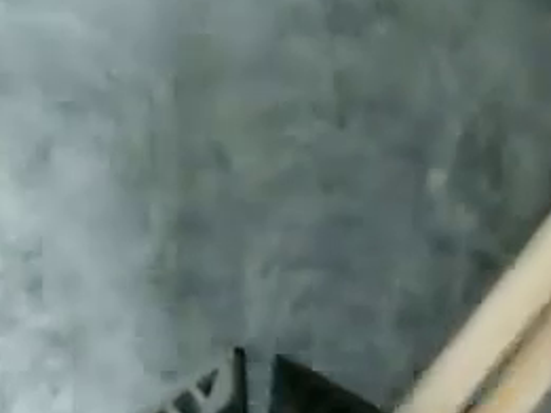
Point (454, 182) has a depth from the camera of 4.9 in.
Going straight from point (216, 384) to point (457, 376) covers 1.2 in.
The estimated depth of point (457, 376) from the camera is 4.8 in.
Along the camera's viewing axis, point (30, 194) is 5.2 in out.
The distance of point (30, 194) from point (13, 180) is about 0.1 in.
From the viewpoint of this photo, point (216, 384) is 4.6 in away.
